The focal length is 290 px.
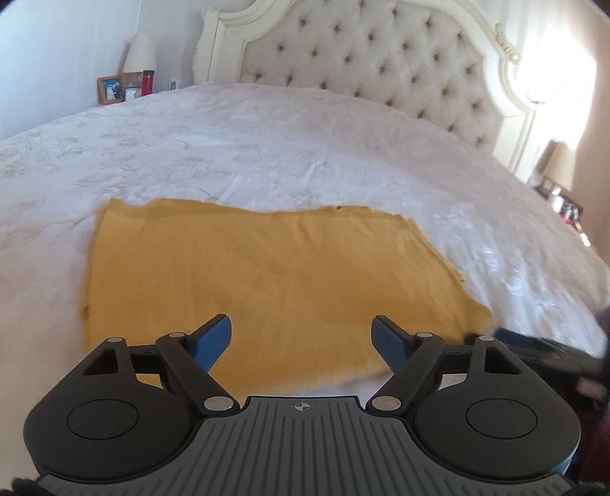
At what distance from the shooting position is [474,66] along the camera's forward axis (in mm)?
869

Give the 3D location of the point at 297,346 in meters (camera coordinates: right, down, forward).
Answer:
(-0.004, 0.065, 0.203)

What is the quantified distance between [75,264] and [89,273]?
0.94 inches

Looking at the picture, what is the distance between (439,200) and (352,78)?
841 mm

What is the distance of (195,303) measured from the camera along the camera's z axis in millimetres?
211

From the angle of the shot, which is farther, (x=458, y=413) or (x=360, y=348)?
(x=360, y=348)

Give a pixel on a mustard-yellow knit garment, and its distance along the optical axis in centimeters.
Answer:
(267,275), 25.8 centimeters

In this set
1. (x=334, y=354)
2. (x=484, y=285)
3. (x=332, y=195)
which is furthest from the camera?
(x=332, y=195)

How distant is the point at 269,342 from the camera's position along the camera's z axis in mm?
201

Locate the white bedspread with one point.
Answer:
(267,145)

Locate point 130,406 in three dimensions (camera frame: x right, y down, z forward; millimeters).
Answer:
(-42, 37, 54)

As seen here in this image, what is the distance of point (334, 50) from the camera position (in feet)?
3.304

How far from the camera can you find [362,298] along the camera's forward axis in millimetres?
262

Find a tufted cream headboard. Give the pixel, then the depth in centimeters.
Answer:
(381,57), 97.6 centimeters

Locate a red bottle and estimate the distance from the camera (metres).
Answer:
[148,82], 1.026 metres

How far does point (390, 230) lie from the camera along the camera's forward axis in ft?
1.283

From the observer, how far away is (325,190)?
451mm

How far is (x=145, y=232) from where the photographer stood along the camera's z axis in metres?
0.262

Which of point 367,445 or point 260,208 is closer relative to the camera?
point 367,445

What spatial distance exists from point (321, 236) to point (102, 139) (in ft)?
1.615

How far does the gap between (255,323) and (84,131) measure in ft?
1.965

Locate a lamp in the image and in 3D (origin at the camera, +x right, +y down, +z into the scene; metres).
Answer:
(139, 53), at (-0.843, -1.056, 1.002)
